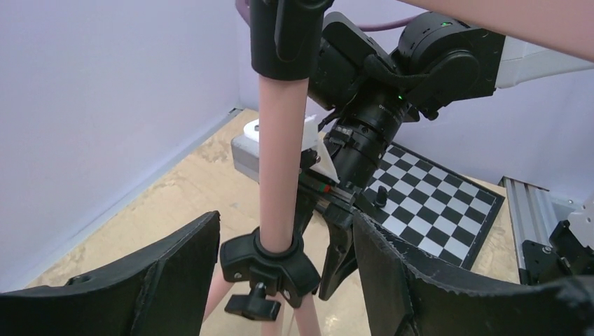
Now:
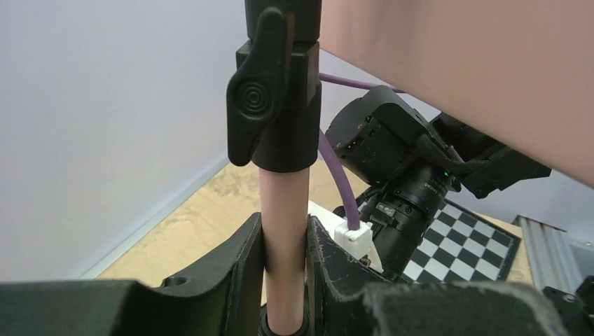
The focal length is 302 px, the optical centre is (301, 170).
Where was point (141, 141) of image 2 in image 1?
[125, 104]
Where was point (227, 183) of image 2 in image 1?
[215, 150]
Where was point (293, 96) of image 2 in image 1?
moved
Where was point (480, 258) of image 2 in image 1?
[463, 215]
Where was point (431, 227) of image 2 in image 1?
[416, 188]
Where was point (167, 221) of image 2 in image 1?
[155, 186]
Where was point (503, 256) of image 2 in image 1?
[485, 213]
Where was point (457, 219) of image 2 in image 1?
[442, 180]
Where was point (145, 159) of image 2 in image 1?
[129, 124]
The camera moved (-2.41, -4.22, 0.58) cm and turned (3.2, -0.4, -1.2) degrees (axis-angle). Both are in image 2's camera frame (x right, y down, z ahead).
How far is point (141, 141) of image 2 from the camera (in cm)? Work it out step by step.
Match in image 1: (125, 104)
Lens distortion: small
Without the rotation = (125, 104) rotated by (-3.2, 0.4, 1.2) degrees = (131, 118)
Disparity in y = 118 - 141 = -23 px
Pixels from centre = 118 - 170 = -52 px
Depth = (focal length * move down - pixels from centre * move ahead) / disparity = (302 * (-4.22) - (-52) * 0.58) / (-23) = (-1274.44 - (-30.16)) / (-23) = -1244.28 / (-23) = 54.1 cm
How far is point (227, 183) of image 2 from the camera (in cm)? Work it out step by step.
Match in image 1: (215, 150)
Lens distortion: small
Without the rotation = (215, 150) rotated by (-3.2, 0.4, 1.2) degrees = (218, 165)
Disparity in y = 165 - 183 = -18 px
Pixels from centre = 165 - 170 = -5 px
Depth = (focal length * move down - pixels from centre * move ahead) / disparity = (302 * (-4.22) - (-5) * 0.58) / (-18) = (-1274.44 - (-2.9)) / (-18) = -1271.54 / (-18) = 70.6 cm
